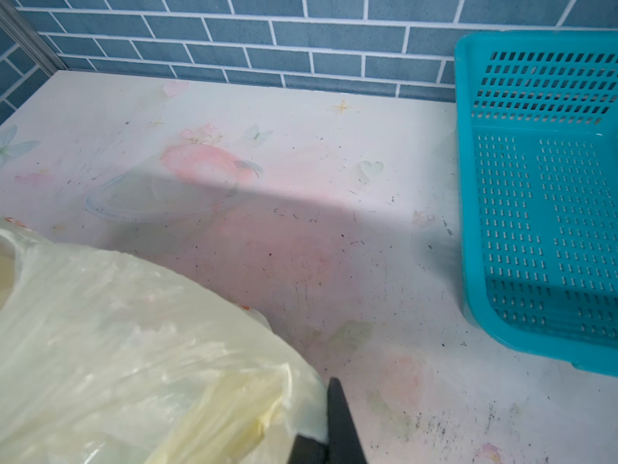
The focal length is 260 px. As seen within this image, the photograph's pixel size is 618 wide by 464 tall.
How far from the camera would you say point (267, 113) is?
18.50 inches

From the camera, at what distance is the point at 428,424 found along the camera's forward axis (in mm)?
232

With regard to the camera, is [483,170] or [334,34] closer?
[483,170]

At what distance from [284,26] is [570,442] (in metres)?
0.601

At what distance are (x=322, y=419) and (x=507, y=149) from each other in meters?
0.432

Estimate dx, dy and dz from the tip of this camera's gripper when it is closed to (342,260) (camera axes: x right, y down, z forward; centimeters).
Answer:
(3.8, -2.0, 22.6)

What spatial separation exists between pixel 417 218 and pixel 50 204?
0.559m

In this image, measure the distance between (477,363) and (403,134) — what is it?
0.306 m

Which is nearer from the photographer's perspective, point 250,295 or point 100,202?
point 250,295

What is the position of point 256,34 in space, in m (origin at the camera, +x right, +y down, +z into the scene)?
(-0.089, -0.316, 0.467)

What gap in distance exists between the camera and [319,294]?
0.994 ft

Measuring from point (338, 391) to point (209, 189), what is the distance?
0.375m

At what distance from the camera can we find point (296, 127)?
443 mm

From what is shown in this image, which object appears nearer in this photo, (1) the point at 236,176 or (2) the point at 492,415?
(2) the point at 492,415

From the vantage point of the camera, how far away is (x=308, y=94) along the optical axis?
1.569 feet

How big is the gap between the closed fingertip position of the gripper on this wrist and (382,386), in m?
0.195

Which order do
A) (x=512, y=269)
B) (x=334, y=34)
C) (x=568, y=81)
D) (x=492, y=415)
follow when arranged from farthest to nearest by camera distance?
(x=334, y=34), (x=568, y=81), (x=512, y=269), (x=492, y=415)

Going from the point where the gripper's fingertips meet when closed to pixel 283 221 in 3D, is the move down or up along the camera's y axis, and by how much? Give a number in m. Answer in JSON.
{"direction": "up", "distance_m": 0.066}

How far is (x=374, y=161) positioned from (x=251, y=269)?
9.01 inches

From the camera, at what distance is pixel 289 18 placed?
0.428 metres

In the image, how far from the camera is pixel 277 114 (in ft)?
1.525

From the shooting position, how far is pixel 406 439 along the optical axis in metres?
0.229

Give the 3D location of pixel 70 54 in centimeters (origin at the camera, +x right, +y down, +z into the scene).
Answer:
(-53.5, -37.2, 63.3)

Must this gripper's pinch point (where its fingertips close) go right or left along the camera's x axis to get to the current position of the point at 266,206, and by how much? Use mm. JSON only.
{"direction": "left", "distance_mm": 62}

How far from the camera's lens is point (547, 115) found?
0.353 meters

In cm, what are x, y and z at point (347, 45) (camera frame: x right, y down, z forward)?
(6.4, -28.2, 43.1)

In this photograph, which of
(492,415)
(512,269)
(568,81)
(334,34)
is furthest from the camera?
(334,34)
